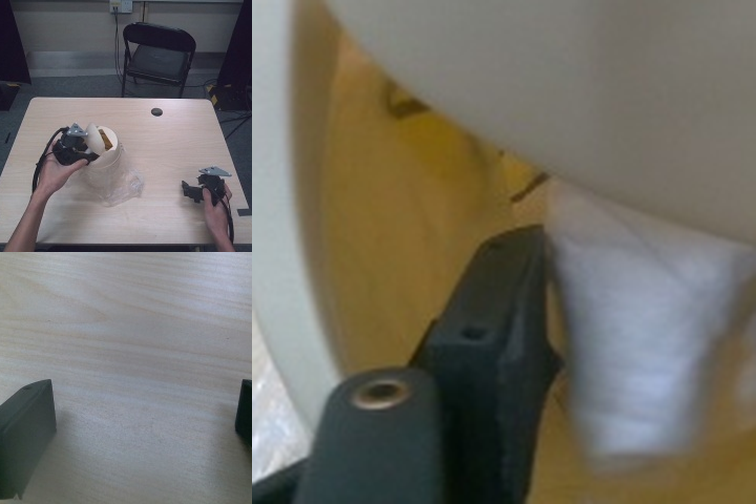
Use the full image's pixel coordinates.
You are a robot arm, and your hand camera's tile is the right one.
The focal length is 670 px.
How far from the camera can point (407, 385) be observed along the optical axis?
2.81 inches

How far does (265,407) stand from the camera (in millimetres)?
235

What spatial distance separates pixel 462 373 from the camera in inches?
2.85

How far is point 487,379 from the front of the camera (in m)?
0.07

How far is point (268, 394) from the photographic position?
0.779 feet

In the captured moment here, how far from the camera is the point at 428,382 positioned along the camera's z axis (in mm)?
71

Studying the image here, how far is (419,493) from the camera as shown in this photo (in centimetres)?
5.7
